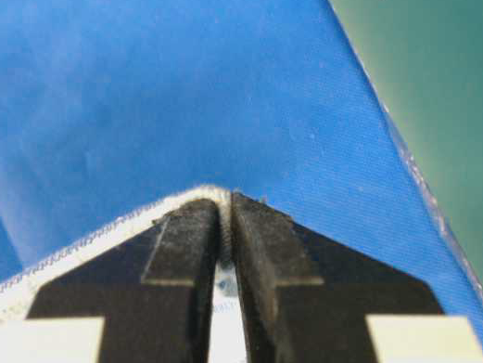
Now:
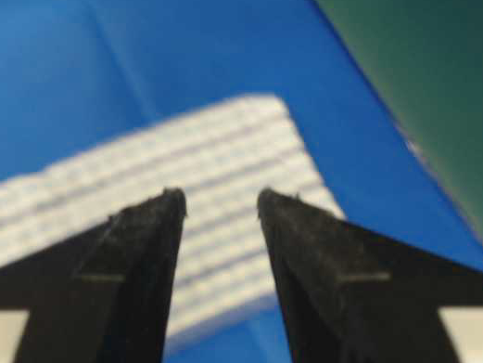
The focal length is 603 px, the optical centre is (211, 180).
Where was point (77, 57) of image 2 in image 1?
out of view
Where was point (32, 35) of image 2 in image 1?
out of view
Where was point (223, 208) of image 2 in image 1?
hidden
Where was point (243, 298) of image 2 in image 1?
out of view
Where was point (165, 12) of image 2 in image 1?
out of view
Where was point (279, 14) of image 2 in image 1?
out of view
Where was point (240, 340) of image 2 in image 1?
out of view
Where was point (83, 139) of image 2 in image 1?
out of view
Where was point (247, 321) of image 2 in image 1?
out of view
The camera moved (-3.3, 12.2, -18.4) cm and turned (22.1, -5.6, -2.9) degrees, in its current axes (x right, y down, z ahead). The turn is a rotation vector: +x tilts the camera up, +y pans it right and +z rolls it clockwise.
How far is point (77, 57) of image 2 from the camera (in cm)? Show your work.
Same point in image 1: out of view, so can't triangulate
Depth ≈ 43.2 cm
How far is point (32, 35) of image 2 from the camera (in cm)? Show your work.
Same point in image 1: out of view, so can't triangulate
Depth ≈ 44.0 cm
